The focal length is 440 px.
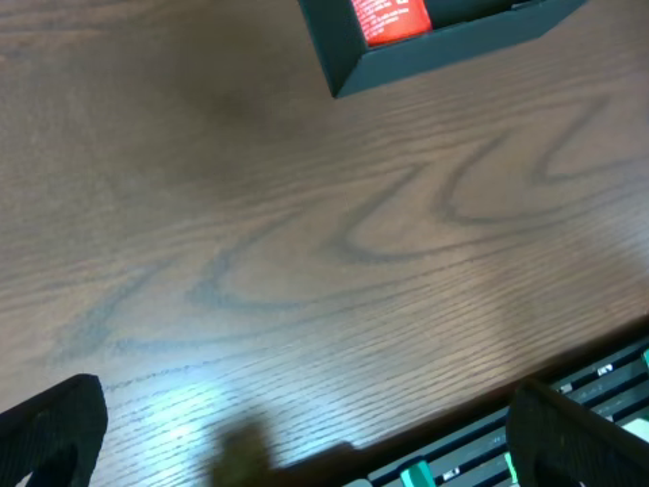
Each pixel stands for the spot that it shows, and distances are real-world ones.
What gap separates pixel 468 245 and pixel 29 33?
1.266 ft

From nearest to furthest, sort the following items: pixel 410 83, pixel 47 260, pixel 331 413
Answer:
pixel 47 260
pixel 331 413
pixel 410 83

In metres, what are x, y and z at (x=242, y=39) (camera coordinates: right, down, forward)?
(-0.066, -0.164, 0.350)

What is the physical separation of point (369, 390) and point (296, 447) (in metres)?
0.072

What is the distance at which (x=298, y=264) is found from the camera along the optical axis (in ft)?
1.148

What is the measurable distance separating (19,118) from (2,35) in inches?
2.52

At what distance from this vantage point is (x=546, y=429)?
3.24 inches

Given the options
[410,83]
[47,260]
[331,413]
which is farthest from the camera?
[410,83]

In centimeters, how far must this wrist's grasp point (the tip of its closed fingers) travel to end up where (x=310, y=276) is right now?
25.6

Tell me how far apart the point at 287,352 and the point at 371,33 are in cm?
24.0

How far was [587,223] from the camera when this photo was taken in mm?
404

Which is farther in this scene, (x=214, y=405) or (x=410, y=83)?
(x=410, y=83)

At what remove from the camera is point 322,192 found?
357 millimetres

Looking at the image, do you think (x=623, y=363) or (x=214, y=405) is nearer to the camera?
(x=214, y=405)

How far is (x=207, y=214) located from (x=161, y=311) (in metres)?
0.082

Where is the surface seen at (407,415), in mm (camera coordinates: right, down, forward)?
(67, 141, 361)

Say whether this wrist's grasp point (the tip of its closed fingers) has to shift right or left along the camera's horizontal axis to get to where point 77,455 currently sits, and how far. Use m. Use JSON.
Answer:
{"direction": "left", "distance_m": 0.043}

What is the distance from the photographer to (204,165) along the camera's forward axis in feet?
1.113

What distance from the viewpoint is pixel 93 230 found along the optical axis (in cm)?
32.0

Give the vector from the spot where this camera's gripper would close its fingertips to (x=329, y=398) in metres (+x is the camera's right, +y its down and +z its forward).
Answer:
(0.009, 0.089, 0.254)

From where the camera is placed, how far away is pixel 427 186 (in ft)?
1.232

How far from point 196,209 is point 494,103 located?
271 mm

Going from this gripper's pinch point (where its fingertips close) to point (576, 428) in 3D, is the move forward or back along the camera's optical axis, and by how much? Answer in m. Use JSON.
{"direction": "back", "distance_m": 0.021}

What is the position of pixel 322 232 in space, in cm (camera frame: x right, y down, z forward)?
(-0.2, -0.9, 35.5)

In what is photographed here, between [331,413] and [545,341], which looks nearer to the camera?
[331,413]

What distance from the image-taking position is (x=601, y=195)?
40.8 centimetres

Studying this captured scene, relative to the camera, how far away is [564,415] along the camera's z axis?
0.255ft
